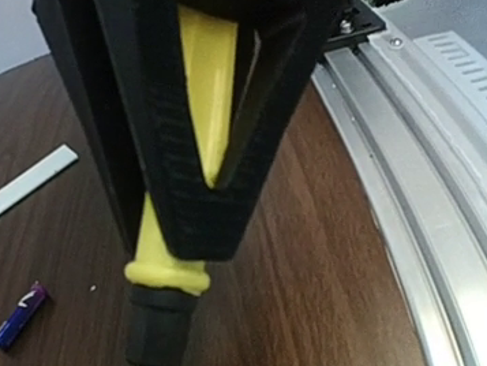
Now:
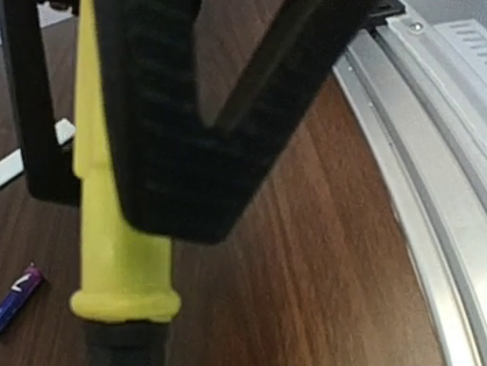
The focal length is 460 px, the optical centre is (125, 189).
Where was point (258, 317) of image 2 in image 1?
[248, 322]
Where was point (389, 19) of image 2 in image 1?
[370, 36]
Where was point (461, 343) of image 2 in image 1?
[440, 337]
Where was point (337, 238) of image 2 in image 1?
[321, 246]
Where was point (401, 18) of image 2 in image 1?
[382, 34]
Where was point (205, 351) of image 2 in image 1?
[199, 355]
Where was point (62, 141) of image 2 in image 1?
[60, 166]
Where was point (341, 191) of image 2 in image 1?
[324, 203]
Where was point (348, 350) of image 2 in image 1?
[332, 348]
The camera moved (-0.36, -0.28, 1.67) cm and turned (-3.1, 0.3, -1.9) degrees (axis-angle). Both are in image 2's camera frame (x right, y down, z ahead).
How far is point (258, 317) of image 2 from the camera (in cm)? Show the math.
In image 1: (248, 322)
Lens distortion: too large to triangulate
Depth ~ 18.0 cm
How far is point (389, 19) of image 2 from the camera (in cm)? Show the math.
In image 1: (370, 36)
Lens distortion: too large to triangulate
Depth ~ 29.7 cm
